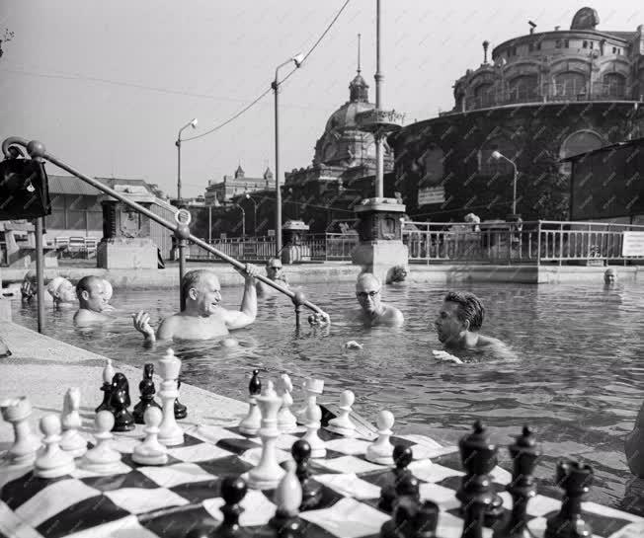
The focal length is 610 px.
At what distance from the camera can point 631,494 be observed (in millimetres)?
2771

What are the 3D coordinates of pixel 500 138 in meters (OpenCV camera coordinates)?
(15.16, -11.08, 52.12)

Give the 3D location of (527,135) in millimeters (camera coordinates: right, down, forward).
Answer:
(17173, -11119, 51125)

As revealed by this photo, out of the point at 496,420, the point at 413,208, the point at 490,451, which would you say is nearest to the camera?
the point at 490,451

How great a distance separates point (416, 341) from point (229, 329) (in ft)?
7.82

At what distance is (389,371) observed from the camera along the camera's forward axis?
5762mm

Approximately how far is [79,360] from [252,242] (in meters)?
28.8

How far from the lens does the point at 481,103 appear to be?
64.8m

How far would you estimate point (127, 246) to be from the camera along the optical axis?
16203 mm

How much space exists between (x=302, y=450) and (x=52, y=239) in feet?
140

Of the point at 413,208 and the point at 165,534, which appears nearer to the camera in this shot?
the point at 165,534

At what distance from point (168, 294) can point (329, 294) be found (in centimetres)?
367

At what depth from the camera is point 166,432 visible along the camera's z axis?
8.14 ft

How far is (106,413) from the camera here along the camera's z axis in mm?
2289

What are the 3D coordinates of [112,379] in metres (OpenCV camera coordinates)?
(-1.03, 0.54, 3.01)

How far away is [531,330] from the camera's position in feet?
28.2

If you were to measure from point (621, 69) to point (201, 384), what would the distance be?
6895 centimetres

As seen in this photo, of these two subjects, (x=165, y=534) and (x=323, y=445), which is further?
(x=323, y=445)

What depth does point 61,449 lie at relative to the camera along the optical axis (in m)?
2.26

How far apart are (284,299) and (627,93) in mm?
60700

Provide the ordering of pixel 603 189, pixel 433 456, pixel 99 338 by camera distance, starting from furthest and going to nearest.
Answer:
1. pixel 603 189
2. pixel 99 338
3. pixel 433 456

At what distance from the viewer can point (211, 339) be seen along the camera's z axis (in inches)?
279

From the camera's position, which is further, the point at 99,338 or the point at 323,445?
the point at 99,338
